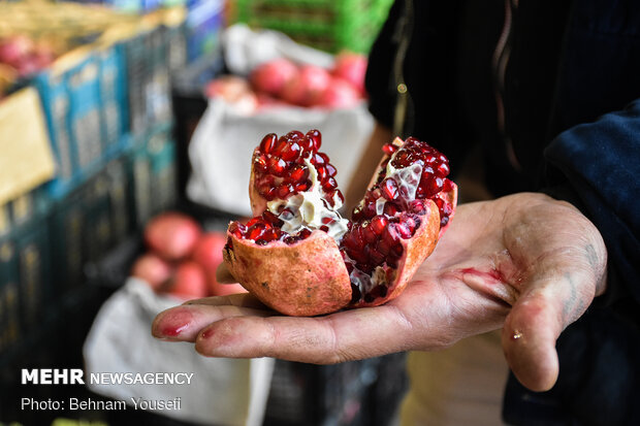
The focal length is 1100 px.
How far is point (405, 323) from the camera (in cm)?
42.9
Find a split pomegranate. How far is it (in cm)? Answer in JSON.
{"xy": [328, 241], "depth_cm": 43.7}
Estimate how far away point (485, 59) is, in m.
0.501
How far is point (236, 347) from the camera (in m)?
0.413
